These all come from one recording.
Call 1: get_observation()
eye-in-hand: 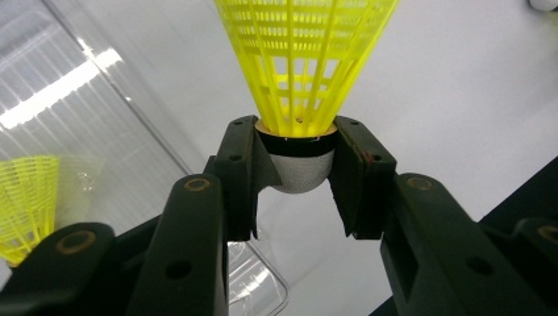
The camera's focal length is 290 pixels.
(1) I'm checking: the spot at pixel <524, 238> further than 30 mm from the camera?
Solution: yes
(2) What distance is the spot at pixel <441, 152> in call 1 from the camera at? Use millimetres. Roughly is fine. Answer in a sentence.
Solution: The estimated depth of the spot at pixel <441, 152> in call 1 from the camera is 252 mm.
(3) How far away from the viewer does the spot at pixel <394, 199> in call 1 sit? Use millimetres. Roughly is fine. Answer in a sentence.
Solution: From the lens, the spot at pixel <394, 199> in call 1 is about 77 mm away.
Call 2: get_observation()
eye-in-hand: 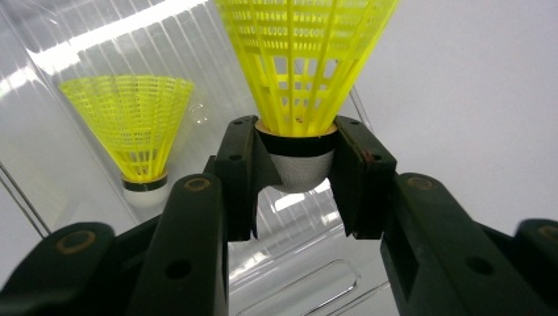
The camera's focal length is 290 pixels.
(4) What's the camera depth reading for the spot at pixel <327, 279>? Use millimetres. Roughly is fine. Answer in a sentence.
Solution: The camera sees the spot at pixel <327, 279> at a depth of 232 mm.
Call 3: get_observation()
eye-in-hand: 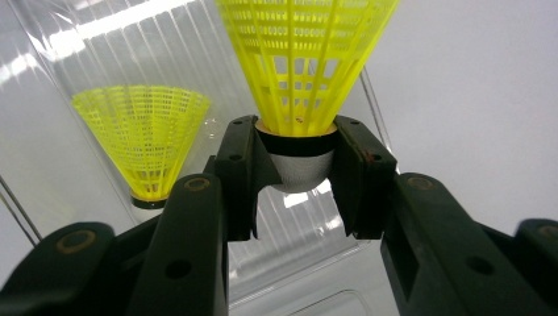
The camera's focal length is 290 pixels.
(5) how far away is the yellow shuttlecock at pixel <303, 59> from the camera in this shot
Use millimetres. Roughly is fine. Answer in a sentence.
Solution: The distance from the camera to the yellow shuttlecock at pixel <303, 59> is 83 mm.
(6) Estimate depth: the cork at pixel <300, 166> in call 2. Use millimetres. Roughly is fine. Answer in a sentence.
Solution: The cork at pixel <300, 166> in call 2 has a depth from the camera of 98 mm.
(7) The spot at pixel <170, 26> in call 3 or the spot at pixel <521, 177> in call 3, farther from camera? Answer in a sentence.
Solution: Measured from the camera, the farther of the spot at pixel <170, 26> in call 3 and the spot at pixel <521, 177> in call 3 is the spot at pixel <521, 177> in call 3.
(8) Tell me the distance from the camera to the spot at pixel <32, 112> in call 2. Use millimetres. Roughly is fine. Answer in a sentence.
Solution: The depth of the spot at pixel <32, 112> in call 2 is 181 mm.
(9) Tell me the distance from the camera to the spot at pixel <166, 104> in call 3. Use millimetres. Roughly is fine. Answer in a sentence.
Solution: The picture puts the spot at pixel <166, 104> in call 3 at a depth of 177 mm.
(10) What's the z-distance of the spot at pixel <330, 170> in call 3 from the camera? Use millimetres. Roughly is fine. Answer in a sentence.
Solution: Measured from the camera, the spot at pixel <330, 170> in call 3 is 104 mm away.
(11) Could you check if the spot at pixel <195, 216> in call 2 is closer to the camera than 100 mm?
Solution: yes
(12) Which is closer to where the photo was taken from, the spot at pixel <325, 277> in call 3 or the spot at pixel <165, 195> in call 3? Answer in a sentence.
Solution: Comparing the spot at pixel <325, 277> in call 3 with the spot at pixel <165, 195> in call 3, the nearer to the camera is the spot at pixel <165, 195> in call 3.
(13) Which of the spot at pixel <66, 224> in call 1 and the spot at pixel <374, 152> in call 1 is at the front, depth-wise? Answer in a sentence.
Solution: Between the spot at pixel <374, 152> in call 1 and the spot at pixel <66, 224> in call 1, the nearer to the camera turns out to be the spot at pixel <374, 152> in call 1.
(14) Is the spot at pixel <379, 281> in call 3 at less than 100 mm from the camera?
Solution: no
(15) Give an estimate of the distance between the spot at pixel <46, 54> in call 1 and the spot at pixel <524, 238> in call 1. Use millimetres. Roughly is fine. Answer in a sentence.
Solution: The distance from the spot at pixel <46, 54> in call 1 to the spot at pixel <524, 238> in call 1 is 262 mm.
